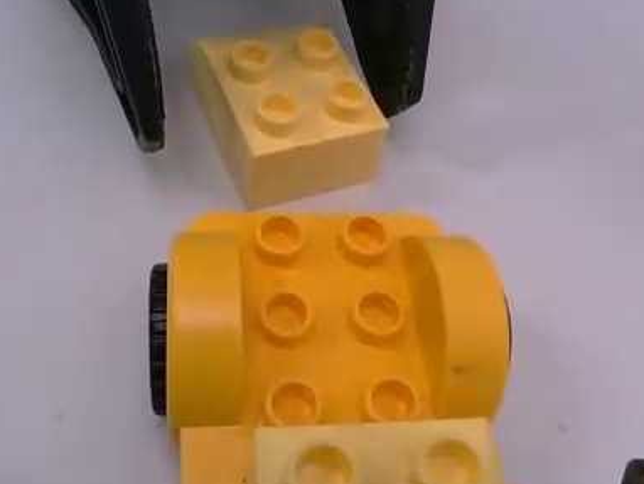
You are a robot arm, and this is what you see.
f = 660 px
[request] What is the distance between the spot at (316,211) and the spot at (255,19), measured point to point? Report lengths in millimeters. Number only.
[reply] 70
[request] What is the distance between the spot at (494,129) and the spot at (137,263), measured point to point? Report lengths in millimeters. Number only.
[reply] 101
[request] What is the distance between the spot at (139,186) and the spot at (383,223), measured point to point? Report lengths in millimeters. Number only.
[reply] 60
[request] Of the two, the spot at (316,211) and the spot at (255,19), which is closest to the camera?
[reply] spot at (316,211)
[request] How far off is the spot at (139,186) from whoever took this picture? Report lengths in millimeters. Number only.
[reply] 151
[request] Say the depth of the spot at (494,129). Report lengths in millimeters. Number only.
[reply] 180
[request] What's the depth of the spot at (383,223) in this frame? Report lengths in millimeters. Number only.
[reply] 127
